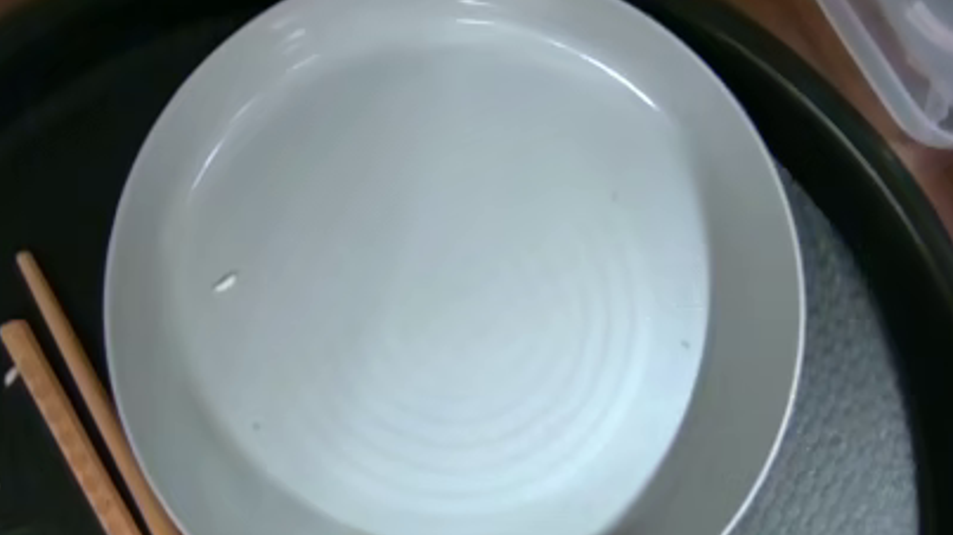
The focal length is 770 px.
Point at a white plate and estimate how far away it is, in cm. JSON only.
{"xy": [452, 311], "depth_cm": 22.3}
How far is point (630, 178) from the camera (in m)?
0.23
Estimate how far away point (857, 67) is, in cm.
23.5
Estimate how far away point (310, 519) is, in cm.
22.0
